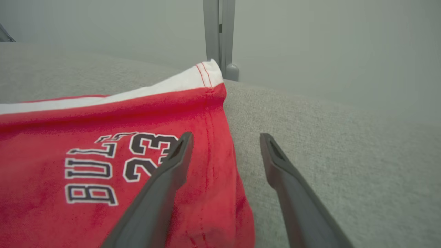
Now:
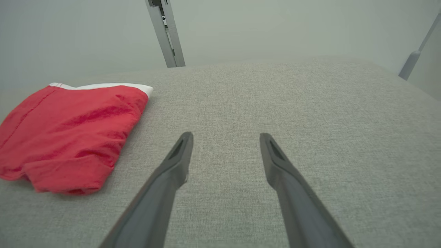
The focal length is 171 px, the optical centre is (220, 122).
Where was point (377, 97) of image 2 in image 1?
out of view
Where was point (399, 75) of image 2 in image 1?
out of view
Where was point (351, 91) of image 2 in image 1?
out of view
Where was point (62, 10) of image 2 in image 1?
out of view
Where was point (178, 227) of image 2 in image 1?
out of view
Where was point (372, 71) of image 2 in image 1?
out of view
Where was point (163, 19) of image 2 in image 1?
out of view
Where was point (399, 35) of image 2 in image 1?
out of view
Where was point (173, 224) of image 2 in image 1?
out of view
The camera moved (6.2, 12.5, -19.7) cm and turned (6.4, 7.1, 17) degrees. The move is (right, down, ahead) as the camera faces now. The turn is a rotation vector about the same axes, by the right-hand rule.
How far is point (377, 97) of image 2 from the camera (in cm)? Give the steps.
Same point in image 1: out of view, so can't triangulate
Depth ≈ 23.7 cm
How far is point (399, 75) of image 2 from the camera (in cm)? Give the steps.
Same point in image 1: out of view, so can't triangulate
Depth ≈ 69.7 cm
